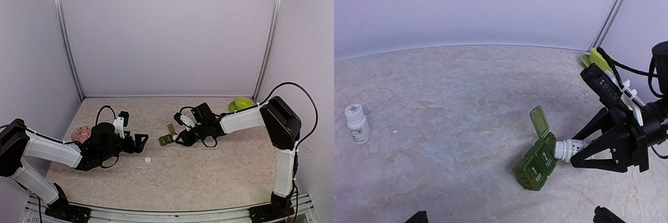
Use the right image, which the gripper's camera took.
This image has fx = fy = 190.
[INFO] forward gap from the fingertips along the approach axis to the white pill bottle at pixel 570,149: 0.154 m
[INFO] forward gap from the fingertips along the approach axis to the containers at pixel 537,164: 0.129 m
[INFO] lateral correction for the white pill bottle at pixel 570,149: right
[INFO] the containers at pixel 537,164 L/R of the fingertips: right
